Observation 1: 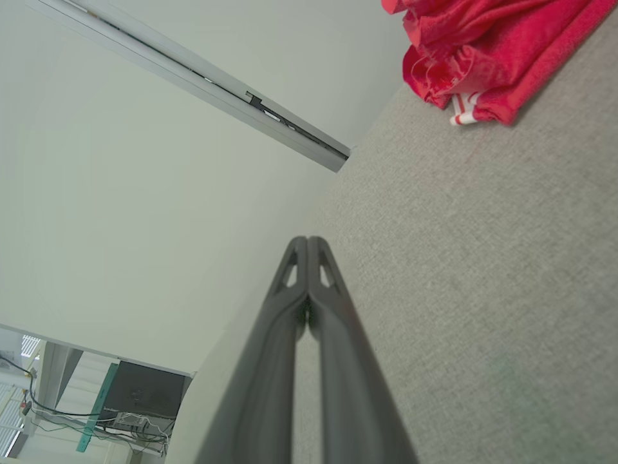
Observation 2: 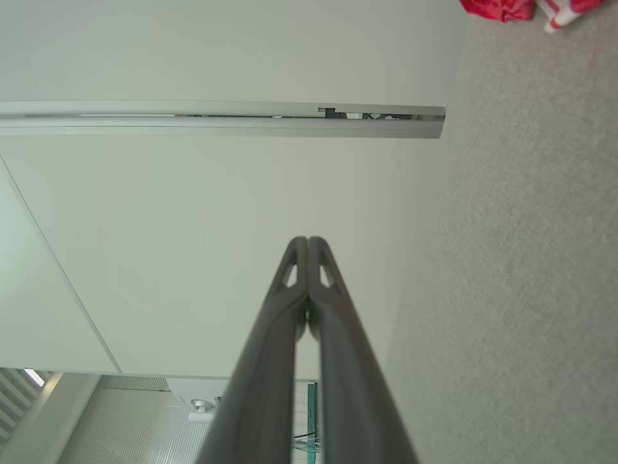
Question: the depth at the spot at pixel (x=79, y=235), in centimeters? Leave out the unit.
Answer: 83.0

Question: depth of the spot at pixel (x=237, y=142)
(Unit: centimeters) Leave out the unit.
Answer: 67.2

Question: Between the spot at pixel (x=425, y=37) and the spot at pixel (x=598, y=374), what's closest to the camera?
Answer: spot at pixel (x=598, y=374)

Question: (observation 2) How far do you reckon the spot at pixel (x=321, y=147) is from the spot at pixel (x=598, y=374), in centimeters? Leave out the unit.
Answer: 59.6

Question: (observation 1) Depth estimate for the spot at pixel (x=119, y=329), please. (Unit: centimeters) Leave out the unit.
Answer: 101.6

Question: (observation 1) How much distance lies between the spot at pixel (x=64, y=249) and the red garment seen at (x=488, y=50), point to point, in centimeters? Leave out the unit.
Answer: 98.0

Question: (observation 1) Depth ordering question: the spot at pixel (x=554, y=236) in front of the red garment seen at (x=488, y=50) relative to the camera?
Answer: yep

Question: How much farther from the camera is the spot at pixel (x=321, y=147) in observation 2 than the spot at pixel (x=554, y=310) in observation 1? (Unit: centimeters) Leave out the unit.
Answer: 54.3

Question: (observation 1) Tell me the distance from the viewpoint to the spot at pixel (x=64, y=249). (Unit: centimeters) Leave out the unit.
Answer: 81.0

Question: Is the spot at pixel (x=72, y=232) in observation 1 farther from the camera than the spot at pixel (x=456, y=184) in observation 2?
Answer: yep

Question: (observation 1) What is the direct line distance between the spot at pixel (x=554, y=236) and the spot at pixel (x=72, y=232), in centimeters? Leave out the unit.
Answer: 95.1

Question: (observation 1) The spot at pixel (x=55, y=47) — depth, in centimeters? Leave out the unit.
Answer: 54.7

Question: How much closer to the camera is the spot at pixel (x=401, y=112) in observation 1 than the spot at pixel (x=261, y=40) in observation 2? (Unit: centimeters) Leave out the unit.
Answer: 23.7

